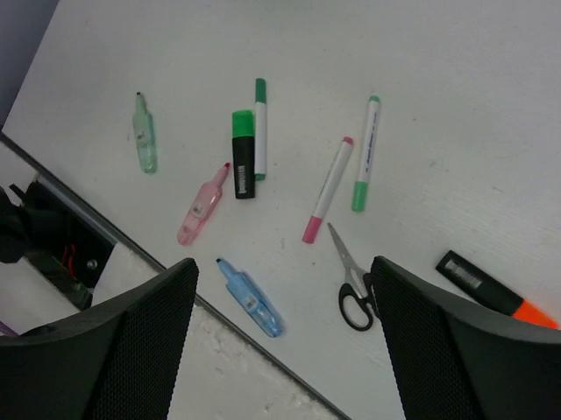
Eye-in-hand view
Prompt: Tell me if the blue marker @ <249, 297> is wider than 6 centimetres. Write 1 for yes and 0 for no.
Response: 0

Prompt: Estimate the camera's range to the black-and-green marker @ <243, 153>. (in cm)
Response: Estimated at 40.3 centimetres.

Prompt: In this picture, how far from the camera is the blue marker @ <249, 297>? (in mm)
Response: 390 millimetres from the camera.

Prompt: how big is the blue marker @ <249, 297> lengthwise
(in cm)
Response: It's 11.6 centimetres long.

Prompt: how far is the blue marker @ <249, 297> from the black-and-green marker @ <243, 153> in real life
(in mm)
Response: Roughly 166 millimetres in a straight line.

